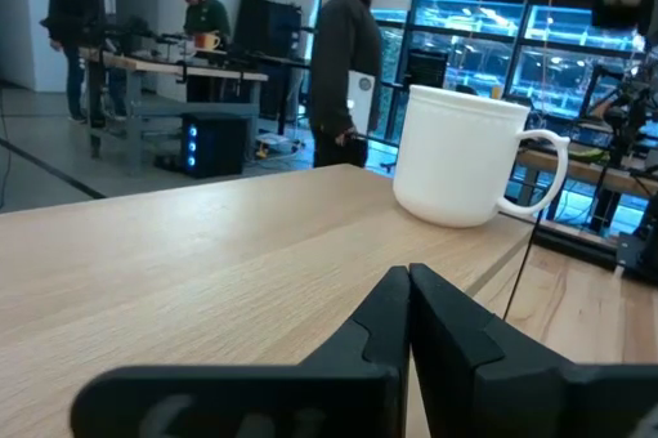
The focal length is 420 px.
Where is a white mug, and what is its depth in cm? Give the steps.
Position in the image: (464, 134)
Opposite edges: (470, 225), (493, 101)
Span in pixels = sqrt((493 - 470)^2 + (225 - 101)^2) = 126 px
True span ≈ 8.3 cm
Depth = focal length * true span / span in pixels = 420 * 8.3 / 126 = 27.7 cm
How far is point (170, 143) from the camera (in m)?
3.548
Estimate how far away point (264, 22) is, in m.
3.745
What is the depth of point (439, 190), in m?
0.276
